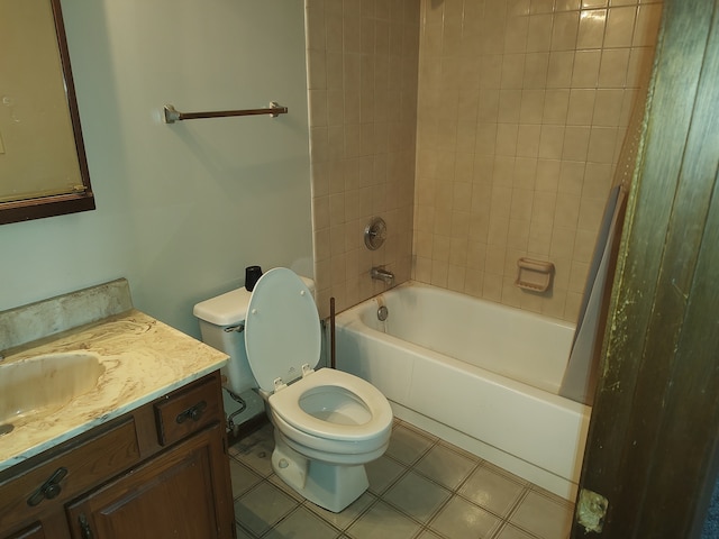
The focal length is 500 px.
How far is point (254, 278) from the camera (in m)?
2.05
